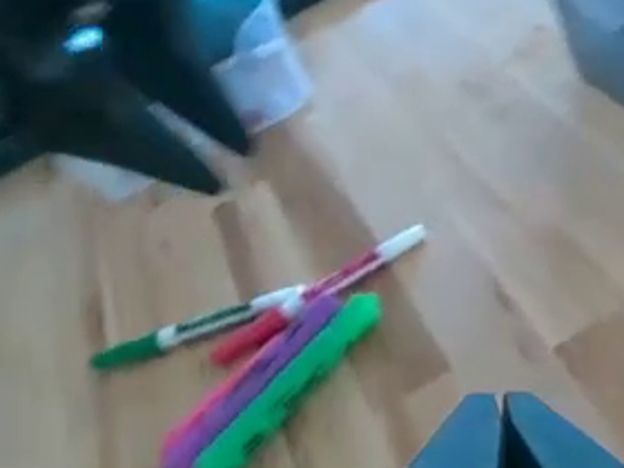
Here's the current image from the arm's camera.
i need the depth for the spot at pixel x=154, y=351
17.3 in

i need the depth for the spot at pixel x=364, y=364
14.3 in

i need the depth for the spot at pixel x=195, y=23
12.5 in

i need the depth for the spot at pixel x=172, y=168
11.9 in

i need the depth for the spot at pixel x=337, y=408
13.8 in

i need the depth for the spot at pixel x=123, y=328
18.6 in

